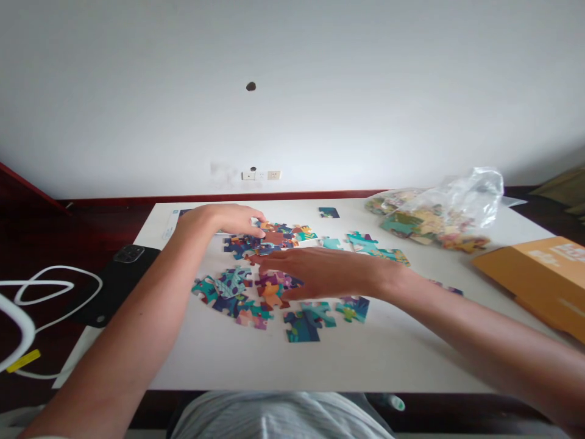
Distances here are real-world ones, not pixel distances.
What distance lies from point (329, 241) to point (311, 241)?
3.7 cm

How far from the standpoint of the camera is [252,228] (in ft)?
0.987

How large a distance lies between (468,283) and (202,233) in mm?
468

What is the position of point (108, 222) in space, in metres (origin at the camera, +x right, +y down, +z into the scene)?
(-1.444, 0.034, 1.183)

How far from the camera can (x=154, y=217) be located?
1.363 feet

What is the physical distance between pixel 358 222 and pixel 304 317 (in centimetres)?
30.1

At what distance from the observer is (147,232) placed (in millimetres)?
381

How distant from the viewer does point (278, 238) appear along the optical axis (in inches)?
16.14

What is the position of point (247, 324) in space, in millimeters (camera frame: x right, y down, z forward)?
(-69, 212, 281)

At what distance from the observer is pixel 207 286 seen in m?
0.310

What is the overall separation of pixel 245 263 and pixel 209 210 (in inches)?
7.39

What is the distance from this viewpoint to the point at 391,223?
19.18 inches

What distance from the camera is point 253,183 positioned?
1347mm

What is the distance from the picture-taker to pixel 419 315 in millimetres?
227

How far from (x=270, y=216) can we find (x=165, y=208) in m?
0.285

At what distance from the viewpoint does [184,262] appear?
0.663ft

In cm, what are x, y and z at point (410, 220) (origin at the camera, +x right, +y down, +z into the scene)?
(23.3, 0.2, 46.6)

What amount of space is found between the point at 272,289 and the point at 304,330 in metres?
0.083
